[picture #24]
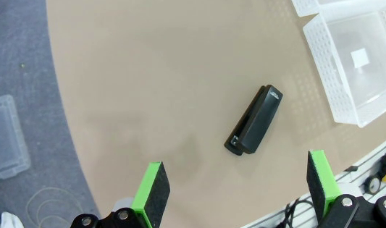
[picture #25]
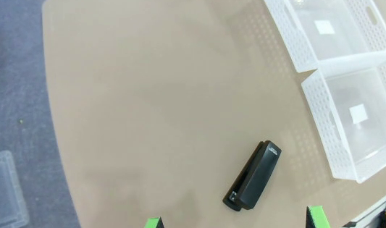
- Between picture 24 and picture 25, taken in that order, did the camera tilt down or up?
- up
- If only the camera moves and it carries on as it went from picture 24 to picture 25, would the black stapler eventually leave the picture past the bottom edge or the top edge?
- the bottom edge
